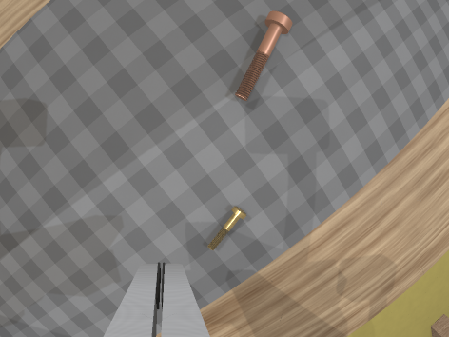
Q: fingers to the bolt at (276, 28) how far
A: It measures 0.139 m.
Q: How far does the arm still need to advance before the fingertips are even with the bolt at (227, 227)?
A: The bolt at (227, 227) is 0.055 m ahead.
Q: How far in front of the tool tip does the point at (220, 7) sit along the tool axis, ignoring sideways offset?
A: 0.096 m.
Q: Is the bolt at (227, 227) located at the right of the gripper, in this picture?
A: yes
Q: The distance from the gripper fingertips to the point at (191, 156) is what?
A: Close to 0.077 m.
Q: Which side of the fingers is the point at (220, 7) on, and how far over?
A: For the point at (220, 7): 0.033 m right.
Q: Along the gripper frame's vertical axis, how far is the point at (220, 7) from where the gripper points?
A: Offset is 0.105 m up.
